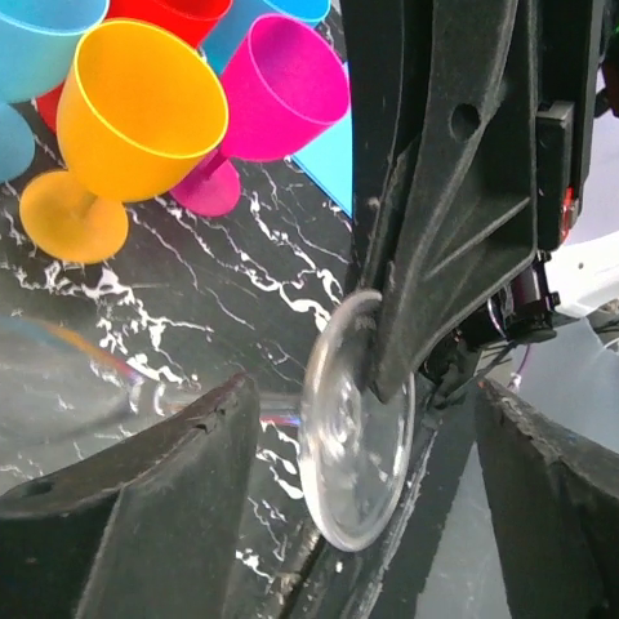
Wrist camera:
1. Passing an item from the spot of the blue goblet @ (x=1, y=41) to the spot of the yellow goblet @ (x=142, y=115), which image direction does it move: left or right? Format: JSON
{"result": "right"}
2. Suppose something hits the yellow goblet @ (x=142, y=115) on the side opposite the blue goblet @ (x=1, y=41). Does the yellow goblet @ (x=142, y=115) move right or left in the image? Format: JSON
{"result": "left"}
